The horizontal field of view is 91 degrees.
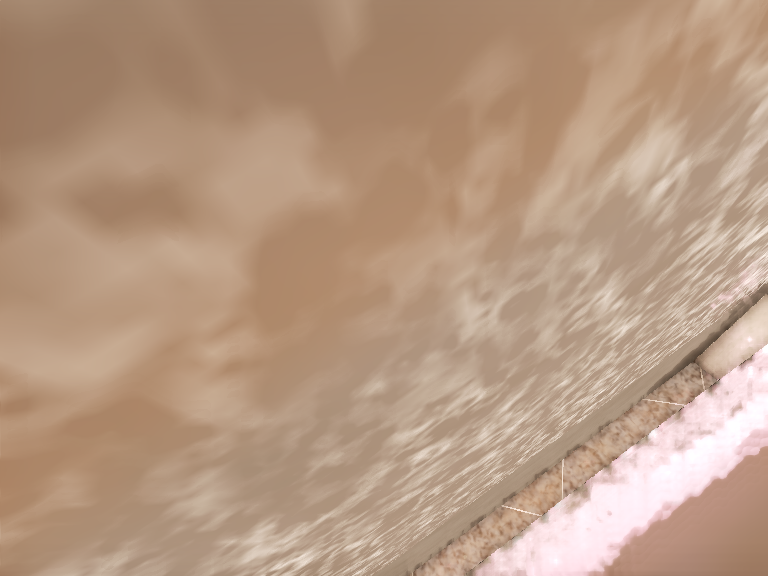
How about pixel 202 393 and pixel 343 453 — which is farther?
pixel 343 453

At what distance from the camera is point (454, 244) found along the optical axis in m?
0.174

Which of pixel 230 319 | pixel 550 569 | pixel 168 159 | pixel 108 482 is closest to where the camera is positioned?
pixel 168 159

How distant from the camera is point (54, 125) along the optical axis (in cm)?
7.6

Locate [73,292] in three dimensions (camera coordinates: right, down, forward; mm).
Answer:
(-82, 1, 100)

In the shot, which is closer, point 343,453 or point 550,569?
point 550,569

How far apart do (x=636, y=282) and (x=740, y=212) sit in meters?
0.148

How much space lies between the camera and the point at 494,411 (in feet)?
1.426

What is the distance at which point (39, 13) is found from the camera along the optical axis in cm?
6.6

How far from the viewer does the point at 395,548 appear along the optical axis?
0.810 meters

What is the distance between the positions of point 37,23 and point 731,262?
30.43 inches

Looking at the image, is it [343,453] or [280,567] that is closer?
[343,453]

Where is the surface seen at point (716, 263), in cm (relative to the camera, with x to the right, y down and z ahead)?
(45.3, -3.3, 51.9)

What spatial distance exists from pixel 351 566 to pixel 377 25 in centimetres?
79.5

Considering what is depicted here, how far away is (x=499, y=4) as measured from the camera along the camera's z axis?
107mm

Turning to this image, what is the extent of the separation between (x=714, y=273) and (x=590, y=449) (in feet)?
4.951

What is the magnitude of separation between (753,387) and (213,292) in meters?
0.414

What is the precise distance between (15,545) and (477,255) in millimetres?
237

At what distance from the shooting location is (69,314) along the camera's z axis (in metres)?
0.104

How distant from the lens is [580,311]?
345 millimetres

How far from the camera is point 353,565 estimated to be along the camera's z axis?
66.8 cm

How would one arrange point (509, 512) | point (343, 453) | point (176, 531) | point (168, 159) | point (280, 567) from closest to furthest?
point (168, 159) < point (176, 531) < point (343, 453) < point (280, 567) < point (509, 512)

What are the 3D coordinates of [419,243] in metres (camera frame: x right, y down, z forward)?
(0.015, -0.019, 0.161)
